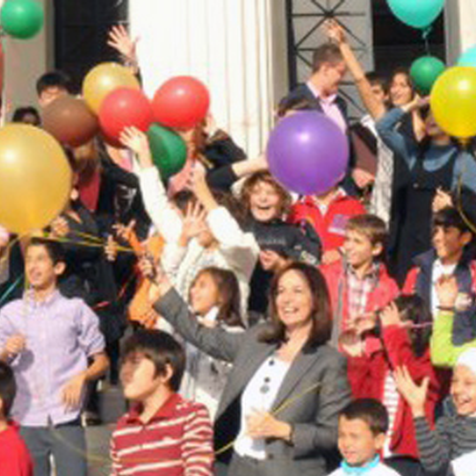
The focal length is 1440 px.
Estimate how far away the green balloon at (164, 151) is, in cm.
789.8
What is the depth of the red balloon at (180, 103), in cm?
771.5
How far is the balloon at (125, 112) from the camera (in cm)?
750.8
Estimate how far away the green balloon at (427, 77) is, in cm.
992.2
